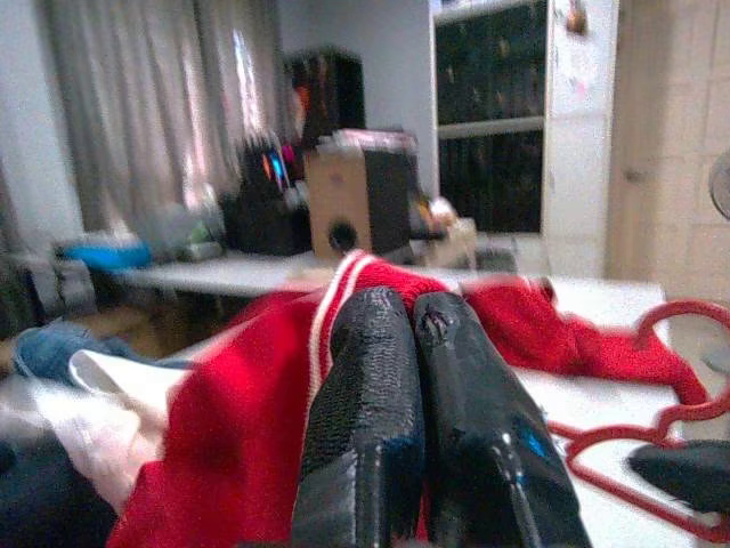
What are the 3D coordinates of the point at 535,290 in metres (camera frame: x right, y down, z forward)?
(0.259, 0.028, 0.722)

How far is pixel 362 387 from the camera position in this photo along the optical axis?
0.207ft

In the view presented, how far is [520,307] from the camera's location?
0.691 metres

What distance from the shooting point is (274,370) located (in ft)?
0.371

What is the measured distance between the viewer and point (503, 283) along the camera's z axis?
0.717 meters

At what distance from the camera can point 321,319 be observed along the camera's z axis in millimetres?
108

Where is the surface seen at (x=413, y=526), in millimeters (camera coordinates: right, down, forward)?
(6, 33, 60)

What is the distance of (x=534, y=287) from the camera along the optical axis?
733 mm

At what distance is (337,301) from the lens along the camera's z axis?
107 mm

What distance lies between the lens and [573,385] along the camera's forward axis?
1.954 ft

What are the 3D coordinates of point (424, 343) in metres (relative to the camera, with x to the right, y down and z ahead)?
(0.009, 0.011, 0.074)

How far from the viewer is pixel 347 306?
87mm

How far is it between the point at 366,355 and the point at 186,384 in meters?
0.071
